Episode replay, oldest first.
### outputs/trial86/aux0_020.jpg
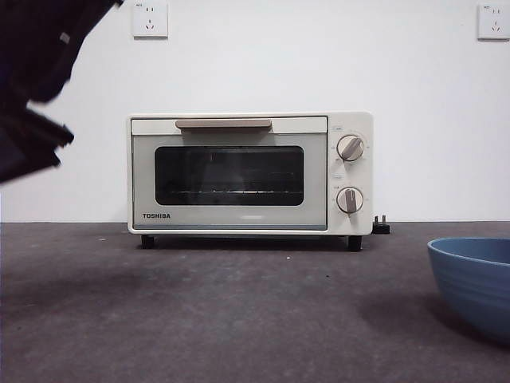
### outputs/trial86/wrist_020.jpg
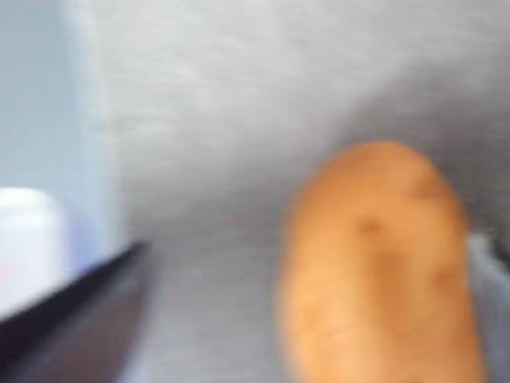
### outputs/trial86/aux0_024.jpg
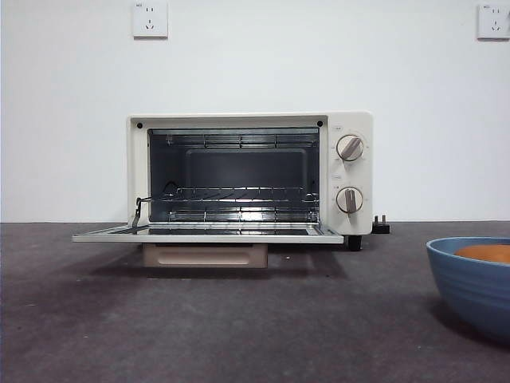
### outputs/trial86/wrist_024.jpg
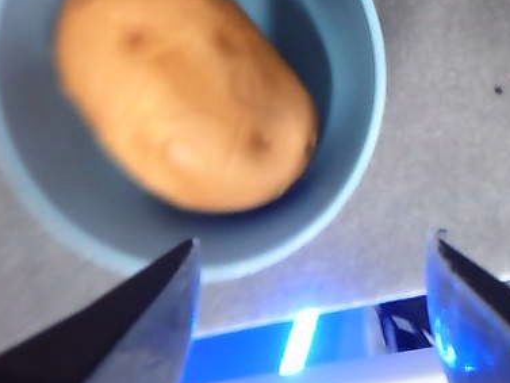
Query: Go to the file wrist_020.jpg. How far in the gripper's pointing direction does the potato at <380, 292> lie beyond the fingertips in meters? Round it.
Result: 0.02 meters
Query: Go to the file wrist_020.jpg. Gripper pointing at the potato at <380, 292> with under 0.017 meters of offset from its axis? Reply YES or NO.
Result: NO
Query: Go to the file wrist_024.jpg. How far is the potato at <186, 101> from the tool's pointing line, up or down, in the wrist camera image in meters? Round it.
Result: 0.02 meters up
